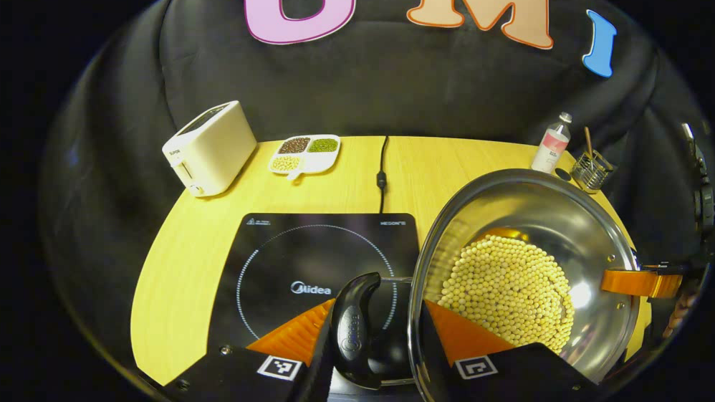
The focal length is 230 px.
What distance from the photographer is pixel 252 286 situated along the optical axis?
0.781 feet

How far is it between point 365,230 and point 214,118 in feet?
1.284

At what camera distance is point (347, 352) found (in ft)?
0.291

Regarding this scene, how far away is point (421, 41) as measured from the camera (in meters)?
0.341

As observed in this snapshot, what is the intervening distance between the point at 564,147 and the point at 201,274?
742 mm

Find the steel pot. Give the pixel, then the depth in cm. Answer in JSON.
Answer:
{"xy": [529, 202], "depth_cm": 17.4}

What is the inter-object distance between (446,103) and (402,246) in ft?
1.324

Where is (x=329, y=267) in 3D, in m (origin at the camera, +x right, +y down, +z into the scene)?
(-0.033, 0.087, 0.254)

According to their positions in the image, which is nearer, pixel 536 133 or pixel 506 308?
pixel 506 308

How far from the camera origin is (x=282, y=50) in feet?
1.245

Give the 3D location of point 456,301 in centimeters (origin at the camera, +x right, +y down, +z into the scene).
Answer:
(7.9, 9.3, 15.7)

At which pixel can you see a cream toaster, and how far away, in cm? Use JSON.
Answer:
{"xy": [211, 147], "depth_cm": 37.0}

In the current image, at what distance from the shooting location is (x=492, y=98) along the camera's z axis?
424 mm

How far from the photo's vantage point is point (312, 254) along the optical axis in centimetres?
26.8

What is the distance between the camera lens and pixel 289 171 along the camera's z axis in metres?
0.451

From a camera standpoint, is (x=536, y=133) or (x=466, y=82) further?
(x=536, y=133)

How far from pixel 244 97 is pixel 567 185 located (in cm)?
65.4

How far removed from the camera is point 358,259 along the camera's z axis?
26.0cm

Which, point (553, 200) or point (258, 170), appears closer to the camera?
point (553, 200)

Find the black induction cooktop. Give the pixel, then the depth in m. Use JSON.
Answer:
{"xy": [299, 251], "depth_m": 0.271}
